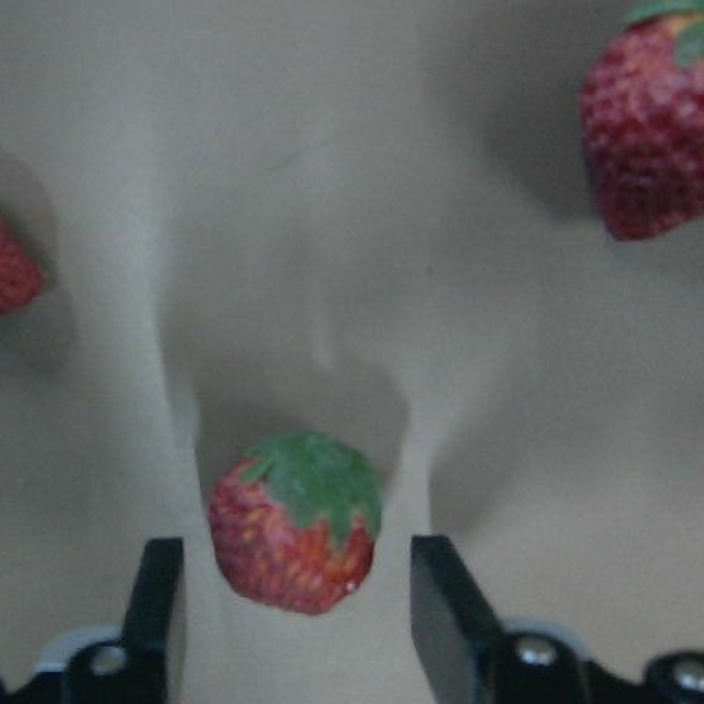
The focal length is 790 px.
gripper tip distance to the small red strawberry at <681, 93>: 11.2 centimeters.
